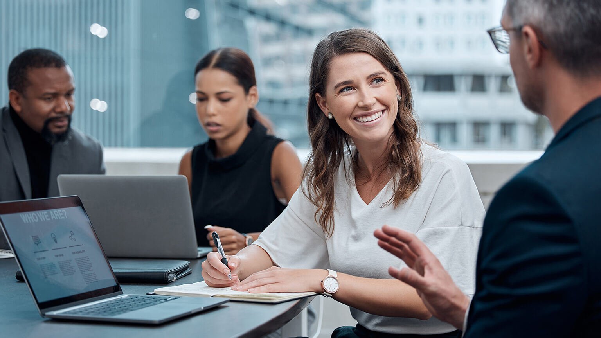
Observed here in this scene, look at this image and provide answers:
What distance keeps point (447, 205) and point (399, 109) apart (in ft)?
1.25

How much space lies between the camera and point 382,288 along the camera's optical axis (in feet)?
4.51

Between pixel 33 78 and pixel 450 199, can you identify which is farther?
pixel 33 78

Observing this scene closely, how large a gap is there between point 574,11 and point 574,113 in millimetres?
144

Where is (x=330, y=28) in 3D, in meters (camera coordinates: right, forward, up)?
(0.19, 3.66, 0.90)

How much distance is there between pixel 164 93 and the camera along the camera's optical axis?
13.0 ft

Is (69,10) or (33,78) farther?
(69,10)

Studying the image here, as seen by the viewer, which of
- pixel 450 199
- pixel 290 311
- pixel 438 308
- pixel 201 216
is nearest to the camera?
pixel 438 308

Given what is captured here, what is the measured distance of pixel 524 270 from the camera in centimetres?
75

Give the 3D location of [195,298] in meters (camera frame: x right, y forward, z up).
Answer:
(-0.23, 1.26, -0.29)

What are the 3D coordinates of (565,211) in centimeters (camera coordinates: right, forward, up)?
(34, 72, -5)

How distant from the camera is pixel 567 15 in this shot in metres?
0.81

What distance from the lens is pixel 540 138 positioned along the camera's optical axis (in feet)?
11.7

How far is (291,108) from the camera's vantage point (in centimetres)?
383

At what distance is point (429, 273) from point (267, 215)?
154 cm

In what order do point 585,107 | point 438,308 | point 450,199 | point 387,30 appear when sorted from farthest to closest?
point 387,30 > point 450,199 > point 438,308 > point 585,107

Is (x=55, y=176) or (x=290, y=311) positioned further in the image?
(x=55, y=176)

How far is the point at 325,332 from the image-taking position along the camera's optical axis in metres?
3.26

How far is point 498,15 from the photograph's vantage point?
338 cm

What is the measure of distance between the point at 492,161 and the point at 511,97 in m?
0.56

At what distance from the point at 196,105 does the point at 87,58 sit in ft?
5.89

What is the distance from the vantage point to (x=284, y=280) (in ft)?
4.52

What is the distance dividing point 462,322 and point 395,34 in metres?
2.75
